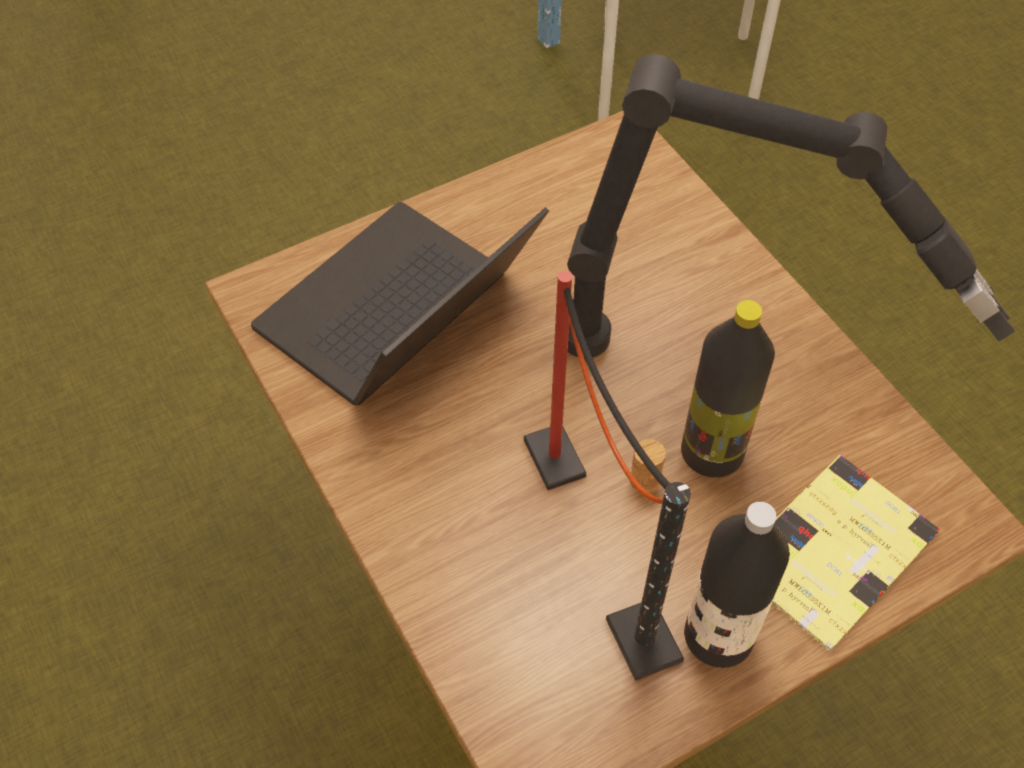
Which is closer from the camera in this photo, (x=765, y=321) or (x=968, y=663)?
(x=765, y=321)

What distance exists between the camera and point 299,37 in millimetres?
3391

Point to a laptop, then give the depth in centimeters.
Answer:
(382,299), 179.9 centimeters

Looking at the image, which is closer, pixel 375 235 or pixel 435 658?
pixel 435 658

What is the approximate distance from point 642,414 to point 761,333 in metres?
0.306

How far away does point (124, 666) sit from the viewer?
7.617 feet

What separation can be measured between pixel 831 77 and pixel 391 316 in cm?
199.0

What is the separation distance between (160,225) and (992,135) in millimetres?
2165

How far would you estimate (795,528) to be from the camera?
1583 mm

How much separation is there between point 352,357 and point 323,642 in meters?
0.832

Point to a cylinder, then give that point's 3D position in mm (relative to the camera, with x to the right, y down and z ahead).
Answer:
(641, 470), at (170, 114, 1579)

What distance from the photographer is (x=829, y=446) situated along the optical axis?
166.7 cm

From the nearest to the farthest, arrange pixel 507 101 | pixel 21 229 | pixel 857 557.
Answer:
pixel 857 557, pixel 21 229, pixel 507 101

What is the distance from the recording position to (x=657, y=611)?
4.595 feet

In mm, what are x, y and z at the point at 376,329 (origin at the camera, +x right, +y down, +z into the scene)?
(-199, -80, 1767)

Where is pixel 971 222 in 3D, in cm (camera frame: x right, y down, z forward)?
(114.4, -40.2, 298.9)

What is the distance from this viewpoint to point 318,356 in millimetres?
1740

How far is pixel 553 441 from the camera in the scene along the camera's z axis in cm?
160.3

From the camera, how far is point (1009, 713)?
227.0 cm
